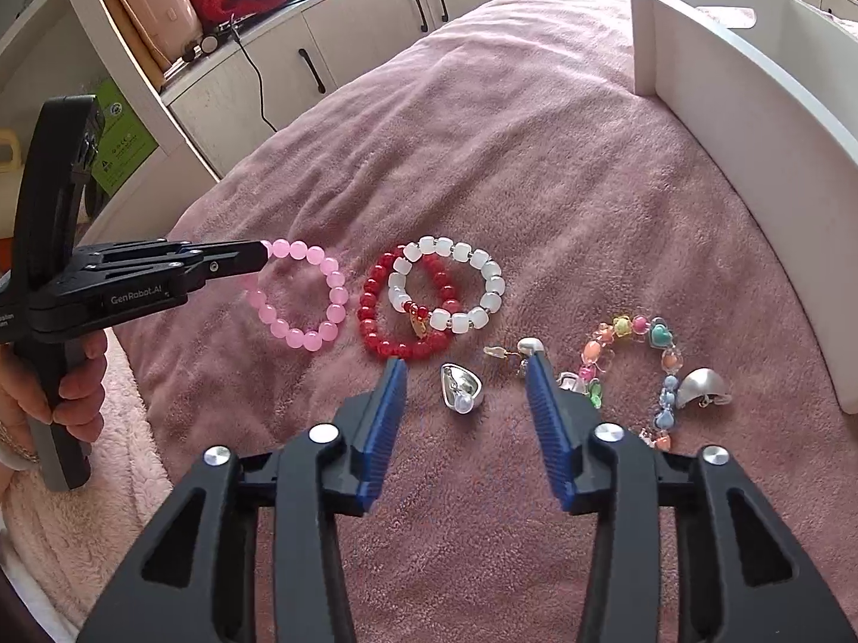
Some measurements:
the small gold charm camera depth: 6.7 inches.
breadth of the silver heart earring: 0.8 inches.
